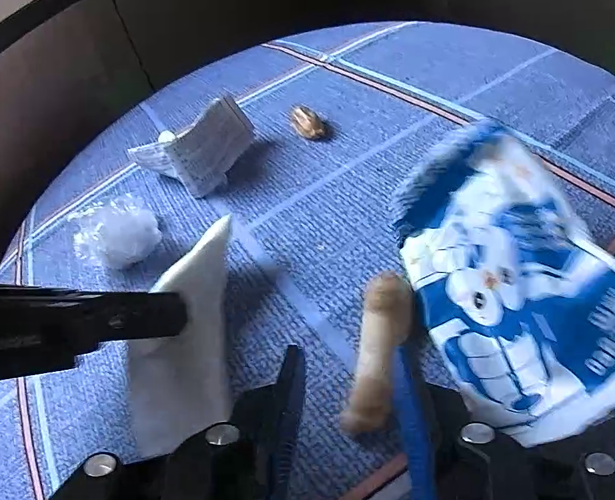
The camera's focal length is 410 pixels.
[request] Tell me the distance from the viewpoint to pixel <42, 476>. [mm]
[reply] 153 mm.
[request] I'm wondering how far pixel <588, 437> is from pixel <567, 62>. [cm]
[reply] 31.0 cm.
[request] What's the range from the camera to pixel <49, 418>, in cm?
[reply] 17.8 cm.
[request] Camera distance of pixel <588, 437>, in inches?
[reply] 4.3 in.
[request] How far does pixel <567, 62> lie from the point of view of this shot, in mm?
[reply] 274 mm.
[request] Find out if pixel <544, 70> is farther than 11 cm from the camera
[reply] Yes.
